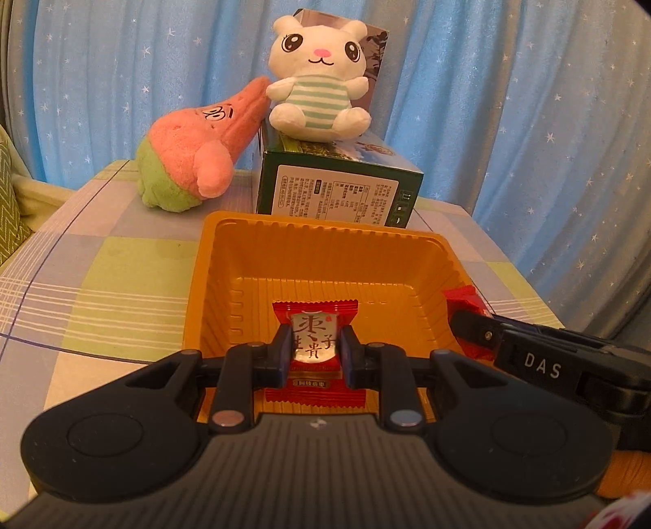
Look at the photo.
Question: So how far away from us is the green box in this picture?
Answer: 36.2 cm

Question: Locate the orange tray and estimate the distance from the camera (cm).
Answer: 325,236, 31.8 cm

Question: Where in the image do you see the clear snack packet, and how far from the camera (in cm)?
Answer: not visible

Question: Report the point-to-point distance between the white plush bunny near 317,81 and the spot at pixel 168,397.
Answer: 35.0 cm

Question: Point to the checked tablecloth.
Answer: 101,277

